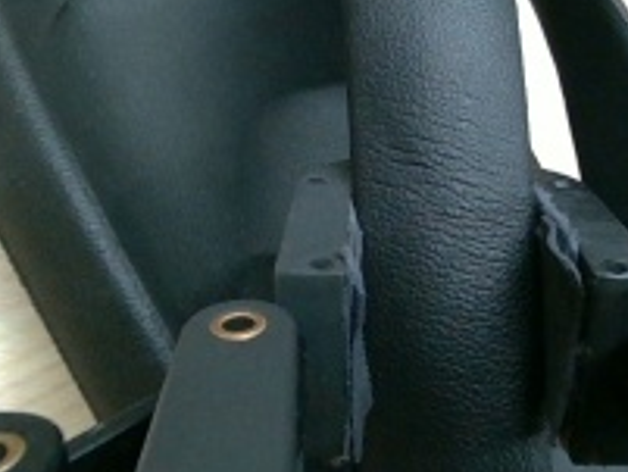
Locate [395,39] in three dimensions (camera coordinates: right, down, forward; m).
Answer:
(0.010, -0.025, 0.084)

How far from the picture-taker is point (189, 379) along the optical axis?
65 millimetres

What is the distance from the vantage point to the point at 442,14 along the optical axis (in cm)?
8.3

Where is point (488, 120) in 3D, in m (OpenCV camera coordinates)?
(0.022, -0.015, 0.084)

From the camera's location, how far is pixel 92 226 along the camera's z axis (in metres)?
0.09

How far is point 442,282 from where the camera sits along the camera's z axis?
0.273ft

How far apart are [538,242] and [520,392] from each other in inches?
0.76

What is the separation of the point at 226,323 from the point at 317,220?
0.02 m

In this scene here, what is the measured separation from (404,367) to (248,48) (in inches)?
3.10

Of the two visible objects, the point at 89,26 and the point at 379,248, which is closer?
the point at 379,248

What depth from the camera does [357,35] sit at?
0.283ft

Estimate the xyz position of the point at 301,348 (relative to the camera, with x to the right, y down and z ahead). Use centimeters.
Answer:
(-0.1, 1.2, 7.2)

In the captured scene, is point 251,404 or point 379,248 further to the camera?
point 379,248

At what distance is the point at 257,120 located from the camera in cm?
13.2

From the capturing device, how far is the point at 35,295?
95 mm

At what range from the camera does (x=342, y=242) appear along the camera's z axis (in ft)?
0.26

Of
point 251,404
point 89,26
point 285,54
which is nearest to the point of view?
point 251,404

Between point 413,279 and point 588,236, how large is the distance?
0.02 metres

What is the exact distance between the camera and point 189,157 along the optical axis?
11.8 centimetres

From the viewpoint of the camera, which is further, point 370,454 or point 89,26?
point 89,26

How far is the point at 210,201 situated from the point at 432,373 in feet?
0.17

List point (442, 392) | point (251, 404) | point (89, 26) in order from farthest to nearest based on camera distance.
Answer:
point (89, 26) > point (442, 392) > point (251, 404)
